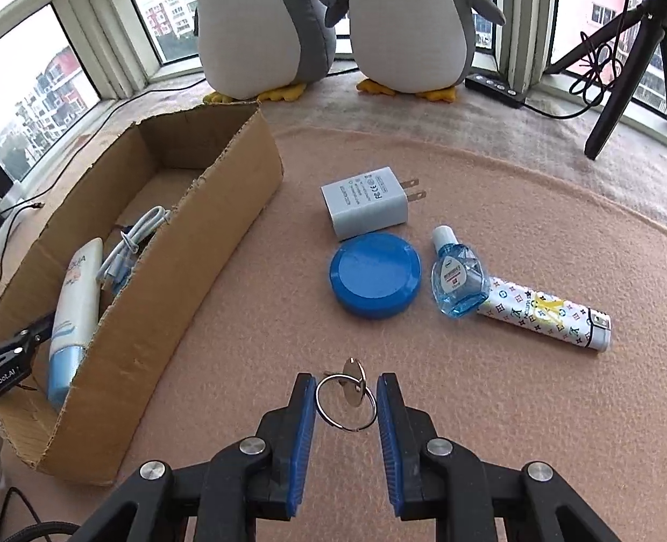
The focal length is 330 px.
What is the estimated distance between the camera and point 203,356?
178mm

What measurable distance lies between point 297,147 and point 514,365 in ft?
0.769

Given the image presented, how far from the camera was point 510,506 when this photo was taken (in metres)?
0.054

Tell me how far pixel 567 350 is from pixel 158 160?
36.9cm

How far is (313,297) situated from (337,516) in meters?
0.117

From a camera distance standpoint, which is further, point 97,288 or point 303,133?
point 303,133

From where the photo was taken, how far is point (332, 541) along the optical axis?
0.371 ft

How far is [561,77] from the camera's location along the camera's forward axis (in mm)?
271

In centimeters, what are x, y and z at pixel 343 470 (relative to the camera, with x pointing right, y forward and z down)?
(0.4, 13.2, 9.1)

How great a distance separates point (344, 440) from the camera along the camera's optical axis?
140 mm

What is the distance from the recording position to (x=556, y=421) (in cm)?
12.2

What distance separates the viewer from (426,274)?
18.2 centimetres

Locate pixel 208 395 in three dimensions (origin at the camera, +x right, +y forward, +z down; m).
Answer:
(-0.069, 0.164, 0.067)

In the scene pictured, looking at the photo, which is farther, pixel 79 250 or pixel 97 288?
pixel 79 250

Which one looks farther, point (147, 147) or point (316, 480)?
point (147, 147)

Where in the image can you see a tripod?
[634,48]

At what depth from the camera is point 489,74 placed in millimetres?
304

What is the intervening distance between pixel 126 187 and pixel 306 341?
0.240 metres
